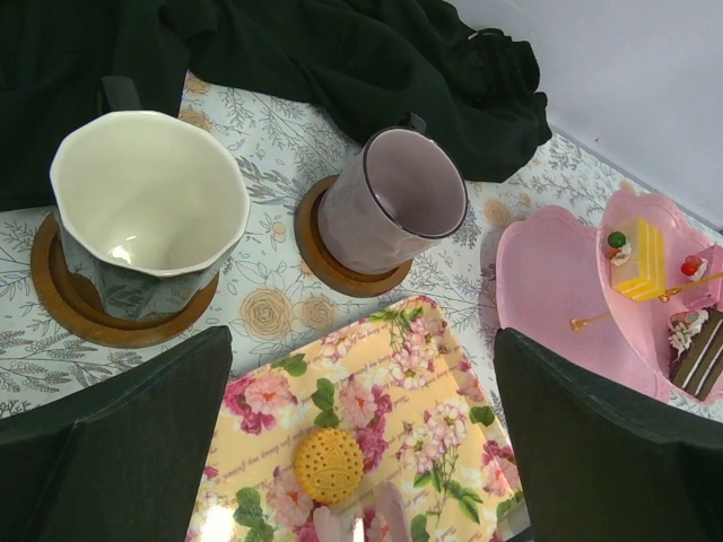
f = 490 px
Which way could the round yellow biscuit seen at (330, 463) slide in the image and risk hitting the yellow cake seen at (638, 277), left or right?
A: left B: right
B: right
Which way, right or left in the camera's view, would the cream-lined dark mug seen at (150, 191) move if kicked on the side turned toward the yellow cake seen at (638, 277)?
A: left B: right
A: left
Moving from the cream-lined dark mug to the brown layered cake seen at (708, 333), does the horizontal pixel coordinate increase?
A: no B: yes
B: yes
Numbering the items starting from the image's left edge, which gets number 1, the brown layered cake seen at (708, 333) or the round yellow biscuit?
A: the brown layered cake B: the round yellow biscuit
B: the round yellow biscuit
